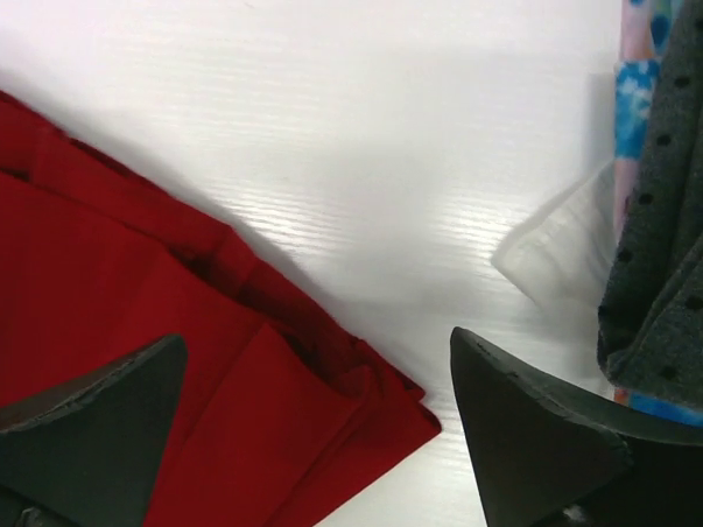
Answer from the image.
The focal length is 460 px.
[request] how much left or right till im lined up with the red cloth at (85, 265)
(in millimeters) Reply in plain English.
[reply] Seen from the wrist camera, the red cloth at (85, 265) is offset from the fingertips by 117mm to the left.
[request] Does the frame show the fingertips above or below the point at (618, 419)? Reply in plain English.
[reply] The fingertips appear above the point at (618, 419) in the frame.
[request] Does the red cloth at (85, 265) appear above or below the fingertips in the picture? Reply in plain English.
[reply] The red cloth at (85, 265) appears above the fingertips in the picture.
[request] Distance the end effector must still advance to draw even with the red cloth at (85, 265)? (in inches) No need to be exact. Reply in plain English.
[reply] Along the tool axis, the red cloth at (85, 265) sits beyond the tool tip by 3in.
